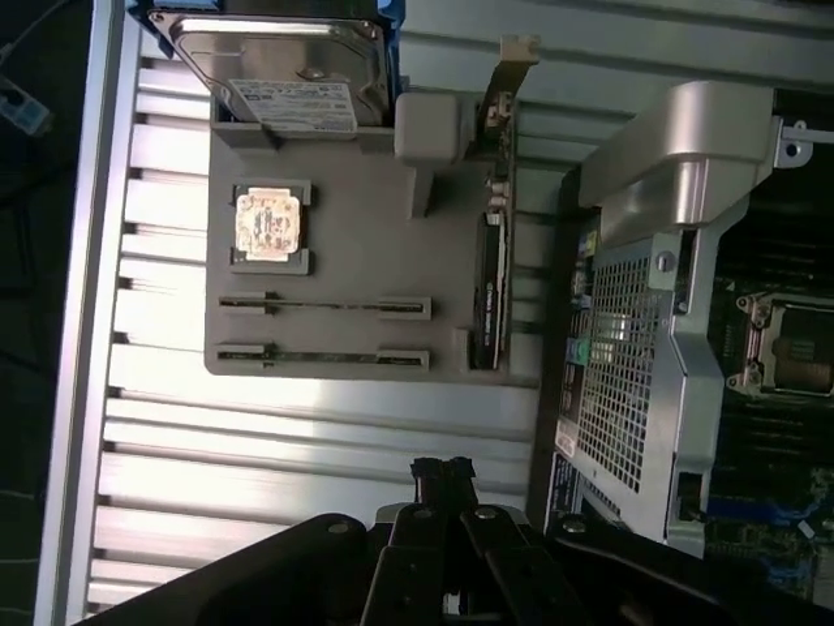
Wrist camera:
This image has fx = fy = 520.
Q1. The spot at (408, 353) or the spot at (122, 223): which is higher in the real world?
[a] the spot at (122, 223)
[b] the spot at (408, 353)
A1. [b] the spot at (408, 353)

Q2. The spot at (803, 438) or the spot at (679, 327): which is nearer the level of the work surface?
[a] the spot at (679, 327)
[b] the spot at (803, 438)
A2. [b] the spot at (803, 438)

